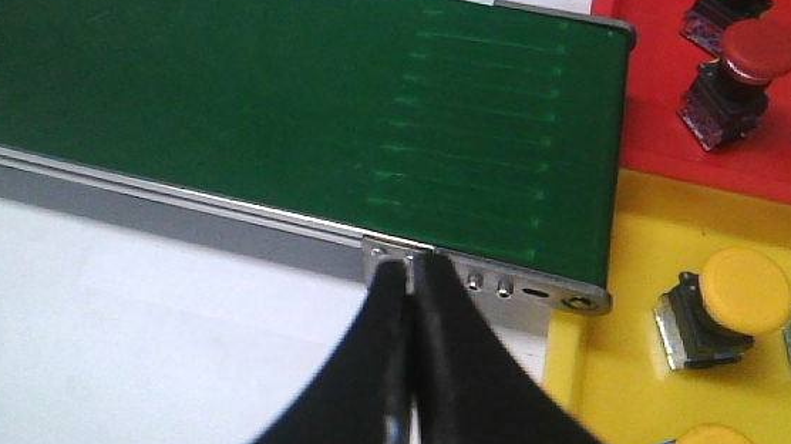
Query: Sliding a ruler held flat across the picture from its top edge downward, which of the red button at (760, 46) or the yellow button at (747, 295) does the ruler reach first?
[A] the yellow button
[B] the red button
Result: B
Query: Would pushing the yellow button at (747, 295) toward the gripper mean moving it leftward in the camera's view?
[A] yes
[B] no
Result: A
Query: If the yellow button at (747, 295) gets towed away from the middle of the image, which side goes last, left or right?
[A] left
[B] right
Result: A
